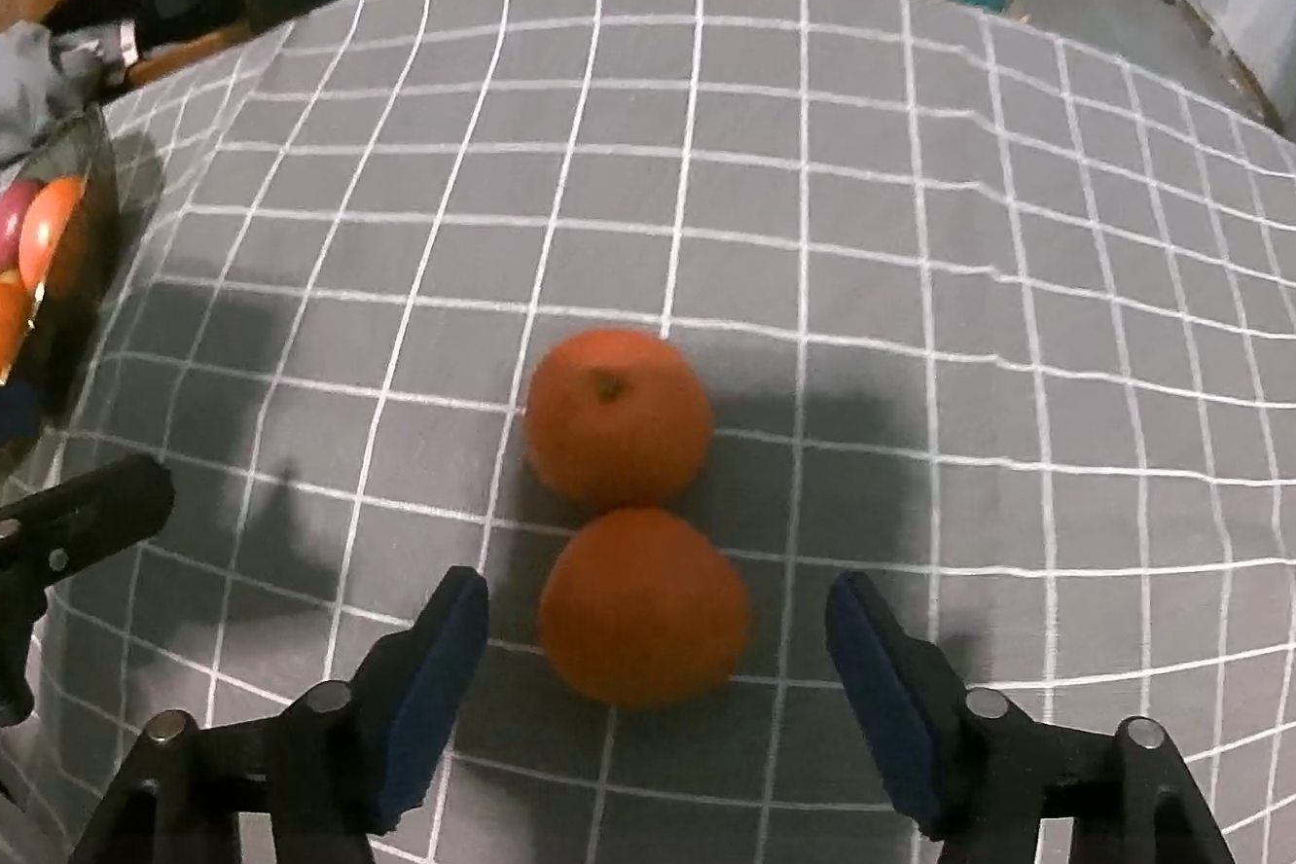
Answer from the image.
Estimate the distance between the camera and the grey checked cloth.
(A) 76 mm (B) 363 mm (C) 166 mm

(C)

Estimate the distance between the camera and the orange at pixel (641, 614).
(A) 109 mm (B) 63 mm

(A)

Tell me how wide the orange at pixel (641, 614) is.
(A) 42 mm (B) 80 mm

(A)

